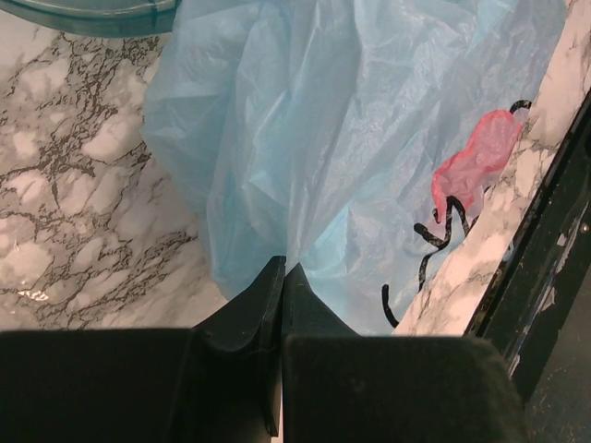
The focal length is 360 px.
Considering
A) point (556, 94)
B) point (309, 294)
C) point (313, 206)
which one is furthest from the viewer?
point (556, 94)

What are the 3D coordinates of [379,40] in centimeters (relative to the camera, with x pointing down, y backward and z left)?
(-7.3, -14.2, -3.2)

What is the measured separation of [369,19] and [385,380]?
0.147 meters

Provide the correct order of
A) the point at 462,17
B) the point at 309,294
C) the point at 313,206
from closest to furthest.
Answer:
1. the point at 309,294
2. the point at 313,206
3. the point at 462,17

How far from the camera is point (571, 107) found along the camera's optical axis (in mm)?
443

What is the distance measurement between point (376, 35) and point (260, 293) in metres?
0.110

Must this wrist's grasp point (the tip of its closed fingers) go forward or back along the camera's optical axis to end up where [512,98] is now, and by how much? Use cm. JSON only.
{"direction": "forward", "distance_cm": 2.6}

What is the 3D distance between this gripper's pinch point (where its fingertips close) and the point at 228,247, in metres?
0.026

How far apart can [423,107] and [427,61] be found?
19 mm

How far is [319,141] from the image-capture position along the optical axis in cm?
13.8

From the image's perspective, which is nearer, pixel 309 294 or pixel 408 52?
pixel 309 294

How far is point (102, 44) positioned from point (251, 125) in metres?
0.152

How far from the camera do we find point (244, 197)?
142 millimetres

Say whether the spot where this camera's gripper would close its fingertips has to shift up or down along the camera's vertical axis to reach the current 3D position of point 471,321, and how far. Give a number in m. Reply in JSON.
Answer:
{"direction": "down", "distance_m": 0.084}

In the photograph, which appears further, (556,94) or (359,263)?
(556,94)

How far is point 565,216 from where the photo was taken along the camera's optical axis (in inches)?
17.81

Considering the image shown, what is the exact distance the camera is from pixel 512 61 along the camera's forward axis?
0.172m

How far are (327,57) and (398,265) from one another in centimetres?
9.3

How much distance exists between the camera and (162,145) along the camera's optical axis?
0.174m

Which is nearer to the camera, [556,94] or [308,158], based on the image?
[308,158]

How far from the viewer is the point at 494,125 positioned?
0.566 feet

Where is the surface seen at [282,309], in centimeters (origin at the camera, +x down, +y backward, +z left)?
(2.3, -9.9, 0.4)

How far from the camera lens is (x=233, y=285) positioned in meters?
0.161

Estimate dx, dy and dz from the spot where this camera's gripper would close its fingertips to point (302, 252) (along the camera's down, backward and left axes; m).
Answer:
(-0.009, 0.014, -0.008)

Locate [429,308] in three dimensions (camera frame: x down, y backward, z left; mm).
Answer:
(82, -357, -131)

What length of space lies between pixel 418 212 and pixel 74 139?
204 mm

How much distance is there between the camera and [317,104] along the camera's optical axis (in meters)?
0.140
